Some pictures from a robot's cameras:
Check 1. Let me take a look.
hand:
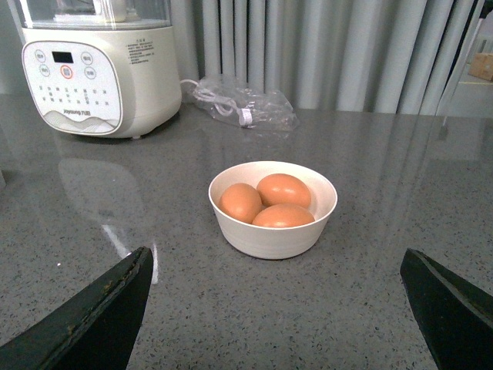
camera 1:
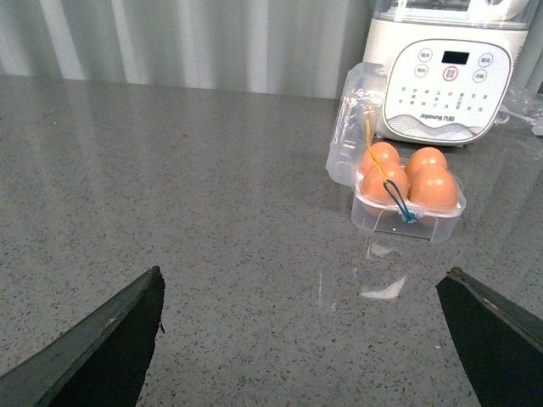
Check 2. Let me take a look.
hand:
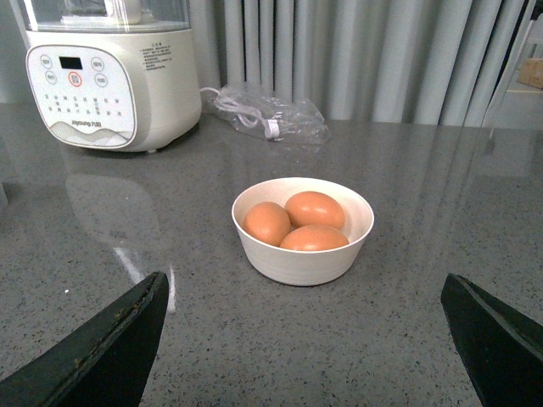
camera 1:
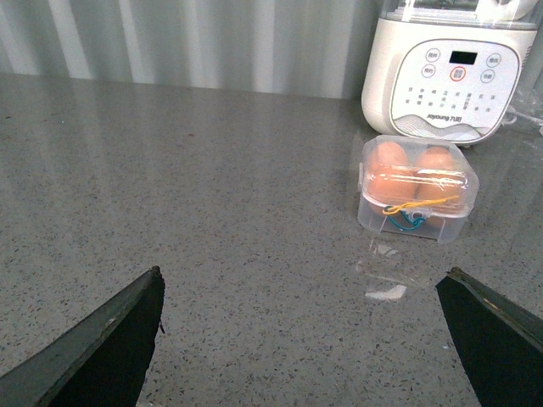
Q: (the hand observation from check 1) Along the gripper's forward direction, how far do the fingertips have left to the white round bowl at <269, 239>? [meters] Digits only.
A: 0.12
